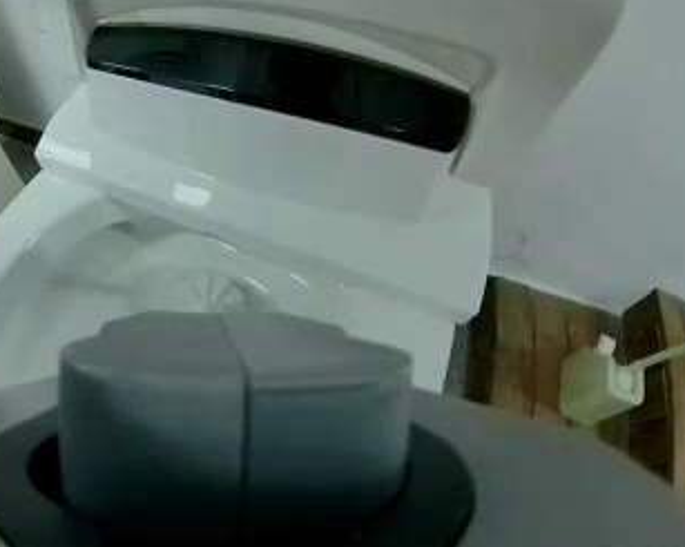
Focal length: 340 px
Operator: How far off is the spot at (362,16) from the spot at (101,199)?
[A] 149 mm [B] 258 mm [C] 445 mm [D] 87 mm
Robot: B
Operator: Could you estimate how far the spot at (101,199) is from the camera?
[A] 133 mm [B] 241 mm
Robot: B
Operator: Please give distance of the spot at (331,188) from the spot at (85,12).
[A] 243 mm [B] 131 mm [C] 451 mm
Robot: A
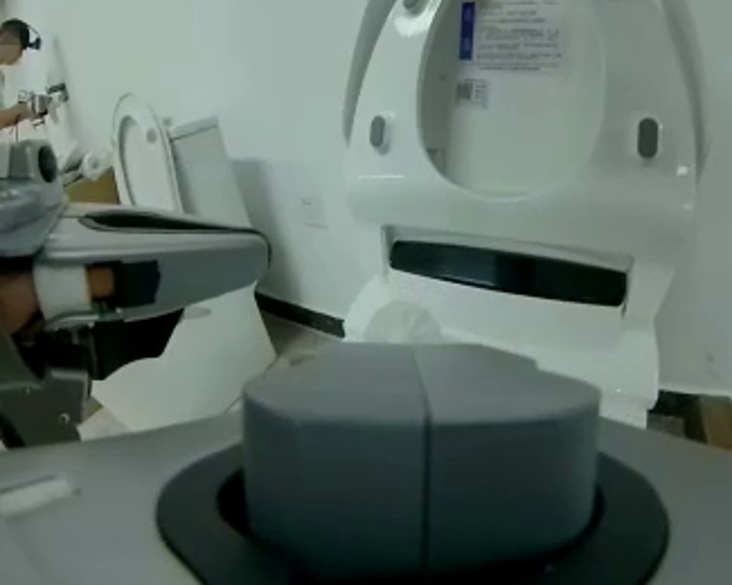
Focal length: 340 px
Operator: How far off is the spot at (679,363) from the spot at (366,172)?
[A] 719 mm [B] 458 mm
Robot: A
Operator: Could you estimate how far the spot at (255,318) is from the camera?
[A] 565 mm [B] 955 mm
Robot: B
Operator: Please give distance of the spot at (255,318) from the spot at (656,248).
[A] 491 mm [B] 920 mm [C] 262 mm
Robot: B
